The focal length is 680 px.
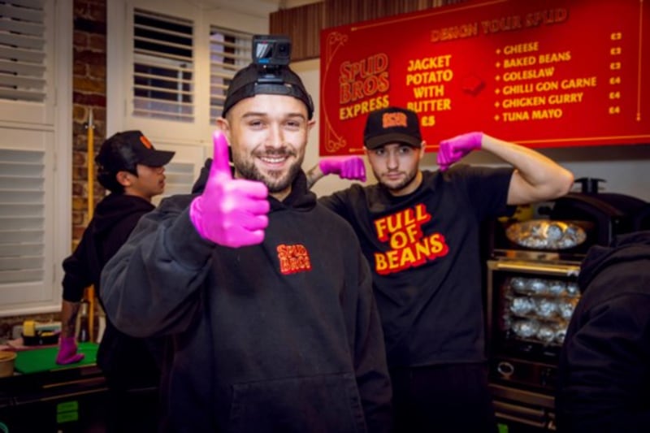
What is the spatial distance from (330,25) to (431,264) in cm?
235

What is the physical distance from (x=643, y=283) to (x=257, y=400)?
94 cm

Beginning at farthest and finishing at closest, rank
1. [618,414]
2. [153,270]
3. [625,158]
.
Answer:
[625,158] > [618,414] > [153,270]

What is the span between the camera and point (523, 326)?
3219 mm

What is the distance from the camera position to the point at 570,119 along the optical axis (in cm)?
317

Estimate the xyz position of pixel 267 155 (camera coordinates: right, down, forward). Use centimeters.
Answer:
(-14, -15, 163)

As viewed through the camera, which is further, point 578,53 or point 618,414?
point 578,53

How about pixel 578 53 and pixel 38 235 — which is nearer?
pixel 578 53

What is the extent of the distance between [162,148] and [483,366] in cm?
256

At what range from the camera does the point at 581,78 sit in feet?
10.3

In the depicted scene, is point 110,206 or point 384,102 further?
point 384,102

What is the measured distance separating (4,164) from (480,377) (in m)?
2.75

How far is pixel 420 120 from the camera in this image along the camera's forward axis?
12.3 ft

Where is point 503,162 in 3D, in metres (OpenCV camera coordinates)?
(0.99, -0.30, 3.78)

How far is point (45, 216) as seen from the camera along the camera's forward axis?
153 inches

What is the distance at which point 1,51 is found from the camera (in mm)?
3678

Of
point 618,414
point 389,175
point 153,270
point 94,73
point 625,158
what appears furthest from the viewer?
point 94,73

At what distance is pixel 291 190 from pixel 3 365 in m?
1.90

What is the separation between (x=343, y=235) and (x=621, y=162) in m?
2.10

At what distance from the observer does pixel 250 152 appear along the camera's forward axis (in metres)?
1.63

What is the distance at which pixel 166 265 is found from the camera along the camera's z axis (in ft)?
4.26

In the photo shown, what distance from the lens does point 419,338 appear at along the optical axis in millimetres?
2578

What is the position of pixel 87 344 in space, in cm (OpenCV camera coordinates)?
(-128, 69, 369)
